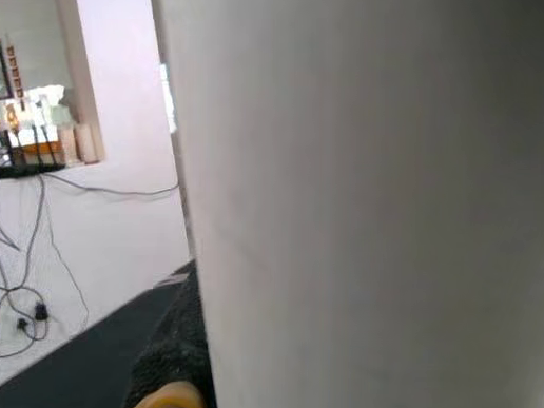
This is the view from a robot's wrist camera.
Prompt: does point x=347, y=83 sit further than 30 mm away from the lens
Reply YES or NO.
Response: YES

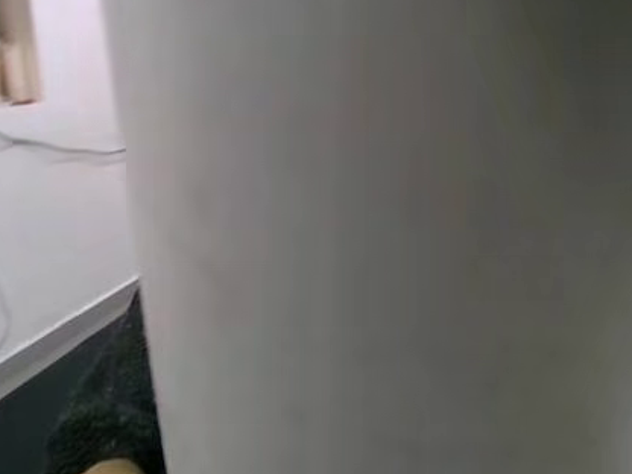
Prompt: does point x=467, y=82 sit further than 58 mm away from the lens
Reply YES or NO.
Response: NO

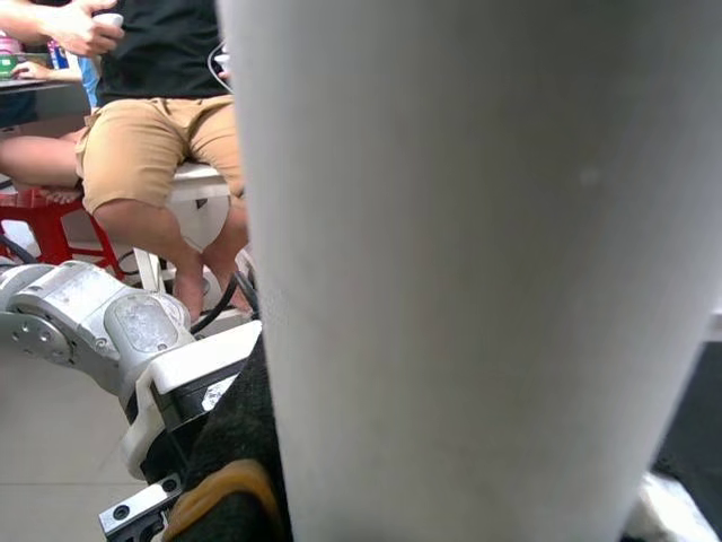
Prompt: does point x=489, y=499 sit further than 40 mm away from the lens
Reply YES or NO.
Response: YES

